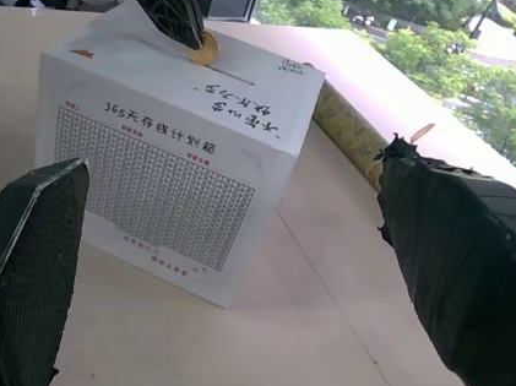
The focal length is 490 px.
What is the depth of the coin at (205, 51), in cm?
33.2
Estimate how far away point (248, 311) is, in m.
0.346
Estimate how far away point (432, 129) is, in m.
0.591
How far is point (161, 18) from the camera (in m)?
0.315
